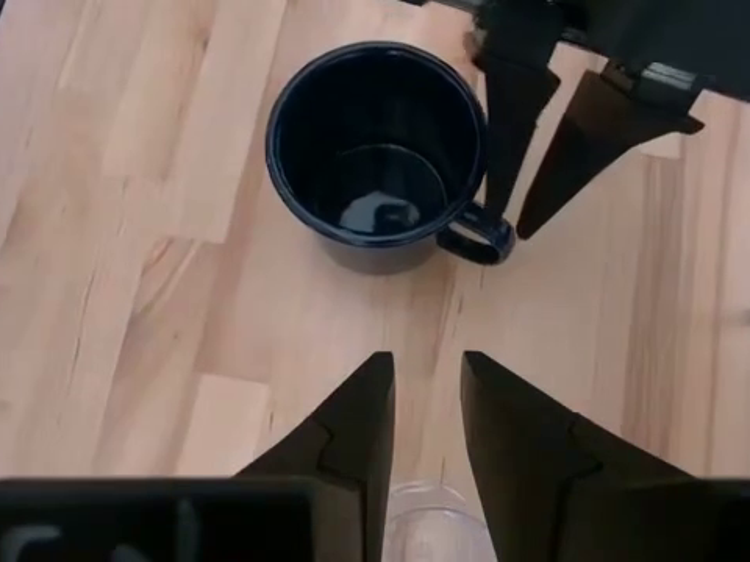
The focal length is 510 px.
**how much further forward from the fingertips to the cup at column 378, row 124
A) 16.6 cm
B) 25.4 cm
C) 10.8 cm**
A) 16.6 cm

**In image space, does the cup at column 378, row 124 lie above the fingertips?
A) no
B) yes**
B) yes

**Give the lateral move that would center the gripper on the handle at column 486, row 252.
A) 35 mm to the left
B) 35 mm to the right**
B) 35 mm to the right

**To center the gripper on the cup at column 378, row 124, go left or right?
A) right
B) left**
B) left

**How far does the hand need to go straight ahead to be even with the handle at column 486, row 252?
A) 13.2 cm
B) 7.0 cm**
A) 13.2 cm

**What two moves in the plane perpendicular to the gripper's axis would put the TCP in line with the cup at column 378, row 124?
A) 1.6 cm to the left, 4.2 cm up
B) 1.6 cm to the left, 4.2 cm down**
A) 1.6 cm to the left, 4.2 cm up

